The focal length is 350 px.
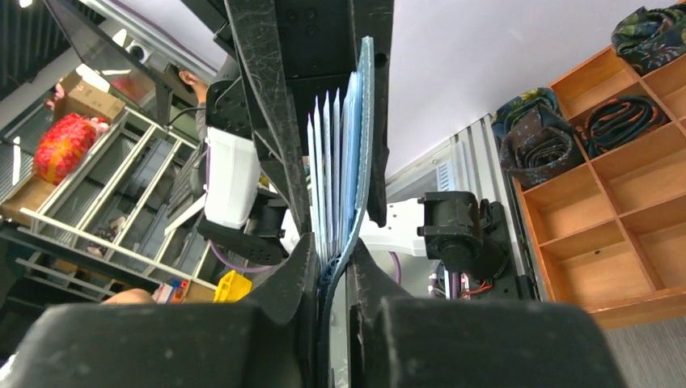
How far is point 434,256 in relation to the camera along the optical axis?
0.44 m

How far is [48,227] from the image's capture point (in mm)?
3168

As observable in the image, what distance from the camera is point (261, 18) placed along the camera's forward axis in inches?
6.26

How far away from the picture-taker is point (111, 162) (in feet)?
12.27

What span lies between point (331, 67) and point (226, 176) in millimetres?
241

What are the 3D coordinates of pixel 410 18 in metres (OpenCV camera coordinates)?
(0.115, -0.288, 0.557)

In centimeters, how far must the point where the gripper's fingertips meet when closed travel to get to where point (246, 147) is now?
23.1

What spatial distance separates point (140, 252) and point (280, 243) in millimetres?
3517

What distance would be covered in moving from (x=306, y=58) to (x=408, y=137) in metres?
0.59

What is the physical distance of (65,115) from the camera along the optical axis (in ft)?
11.64

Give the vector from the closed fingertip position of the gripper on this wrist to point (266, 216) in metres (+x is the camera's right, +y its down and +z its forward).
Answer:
(-0.098, 0.007, 0.344)

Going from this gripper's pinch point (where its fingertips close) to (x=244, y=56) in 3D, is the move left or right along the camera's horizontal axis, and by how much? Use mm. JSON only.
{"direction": "left", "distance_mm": 40}

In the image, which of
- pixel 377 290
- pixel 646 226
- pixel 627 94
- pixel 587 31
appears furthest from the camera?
pixel 587 31

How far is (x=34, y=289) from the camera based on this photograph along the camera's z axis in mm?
3329

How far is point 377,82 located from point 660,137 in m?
0.38

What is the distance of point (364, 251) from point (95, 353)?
3.64 inches

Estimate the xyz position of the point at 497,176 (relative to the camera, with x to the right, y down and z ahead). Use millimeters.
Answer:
(264, -36, 578)

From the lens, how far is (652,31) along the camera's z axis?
39.7 cm

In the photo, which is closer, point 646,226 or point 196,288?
point 646,226

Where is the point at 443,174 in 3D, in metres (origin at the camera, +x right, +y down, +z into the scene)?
(0.207, -0.048, 0.691)

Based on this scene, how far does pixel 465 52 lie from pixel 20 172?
425.6 centimetres

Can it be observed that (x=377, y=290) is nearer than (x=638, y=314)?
Yes

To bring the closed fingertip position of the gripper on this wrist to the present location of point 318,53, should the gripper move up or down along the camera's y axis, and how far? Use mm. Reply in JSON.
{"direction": "up", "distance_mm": 93}

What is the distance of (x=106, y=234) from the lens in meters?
3.39

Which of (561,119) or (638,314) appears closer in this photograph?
(638,314)

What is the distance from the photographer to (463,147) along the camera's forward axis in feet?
2.23

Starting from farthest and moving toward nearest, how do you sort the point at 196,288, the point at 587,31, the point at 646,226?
the point at 196,288 > the point at 587,31 > the point at 646,226
